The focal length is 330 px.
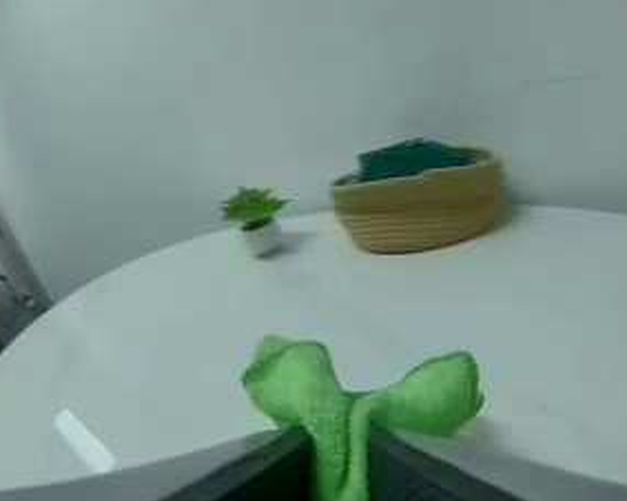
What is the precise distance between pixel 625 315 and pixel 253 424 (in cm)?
29.7

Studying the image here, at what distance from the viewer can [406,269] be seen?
0.353 metres

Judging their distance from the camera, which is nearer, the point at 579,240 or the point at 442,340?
the point at 442,340

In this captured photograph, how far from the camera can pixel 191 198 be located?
2.614ft

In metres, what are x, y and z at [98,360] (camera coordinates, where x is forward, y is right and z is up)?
(0.354, -0.259, -0.128)

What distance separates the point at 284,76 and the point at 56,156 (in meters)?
1.167

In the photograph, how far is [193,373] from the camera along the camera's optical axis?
0.951 ft

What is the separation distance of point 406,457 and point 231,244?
0.531 m

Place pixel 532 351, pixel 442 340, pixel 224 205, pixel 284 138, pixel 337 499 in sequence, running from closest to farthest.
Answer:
pixel 337 499 < pixel 532 351 < pixel 442 340 < pixel 224 205 < pixel 284 138

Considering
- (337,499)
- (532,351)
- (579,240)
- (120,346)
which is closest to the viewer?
(337,499)

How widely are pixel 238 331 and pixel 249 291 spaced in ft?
0.266

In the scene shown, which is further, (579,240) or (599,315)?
(579,240)

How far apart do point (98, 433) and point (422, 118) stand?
0.526 m

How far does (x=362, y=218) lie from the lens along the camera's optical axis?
15.68 inches

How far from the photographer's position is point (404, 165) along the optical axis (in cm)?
39.4

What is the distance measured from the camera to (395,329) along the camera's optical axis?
27.1 cm

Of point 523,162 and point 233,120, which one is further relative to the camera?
point 233,120

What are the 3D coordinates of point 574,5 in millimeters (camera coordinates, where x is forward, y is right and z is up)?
(275, 298, 292)

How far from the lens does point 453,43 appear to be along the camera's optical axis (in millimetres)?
375

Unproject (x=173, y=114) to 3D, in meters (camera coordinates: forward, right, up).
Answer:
(0.697, -0.313, 0.304)

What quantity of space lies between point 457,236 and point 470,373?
0.267 metres

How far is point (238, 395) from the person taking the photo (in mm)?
250

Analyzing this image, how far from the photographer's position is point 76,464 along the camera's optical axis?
215mm
